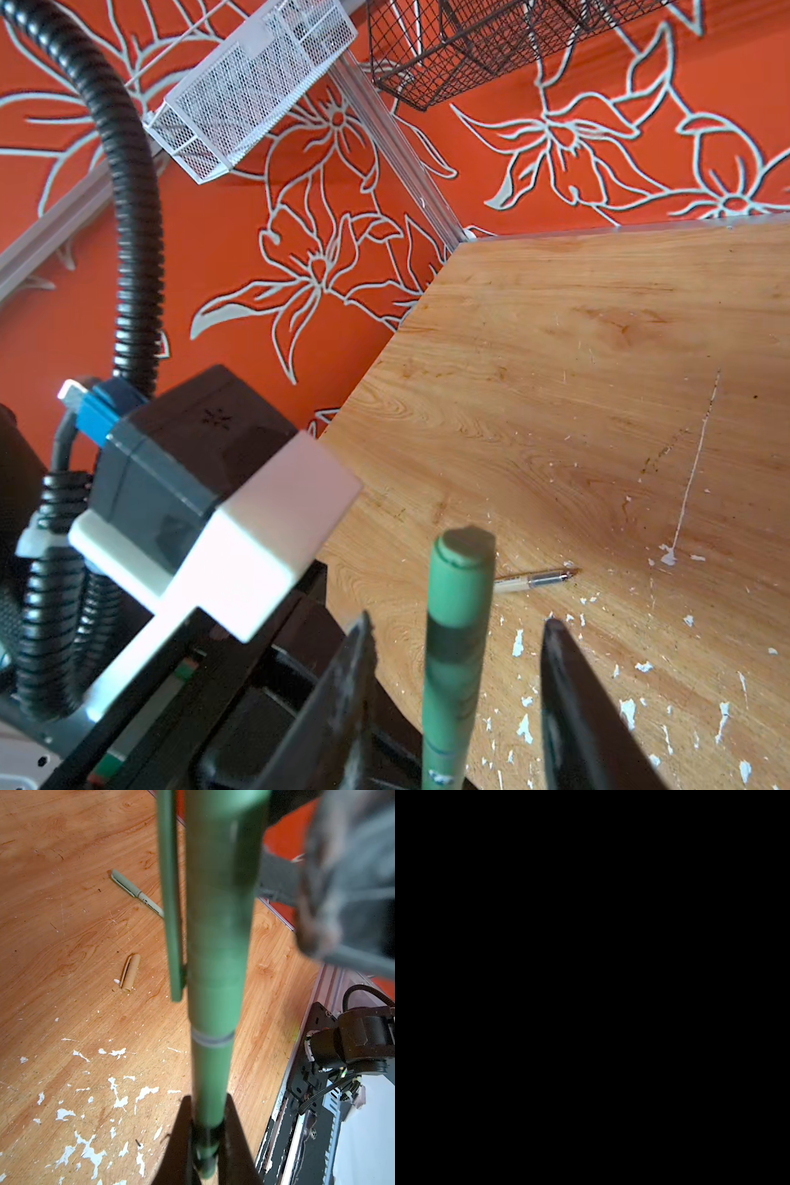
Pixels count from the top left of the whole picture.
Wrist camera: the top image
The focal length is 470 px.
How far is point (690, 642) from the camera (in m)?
0.328
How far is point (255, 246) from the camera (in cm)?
71.2
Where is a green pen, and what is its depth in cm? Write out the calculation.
Pixel: (451, 695)
Edge pixels: (424, 666), (482, 669)
Apparent span = sqrt((482 - 424)^2 + (669 - 666)^2) = 58 px
True span ≈ 1.1 cm
Distance from the camera = focal length * true span / apparent span = 470 * 1.1 / 58 = 8.9 cm
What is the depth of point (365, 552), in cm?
55.8
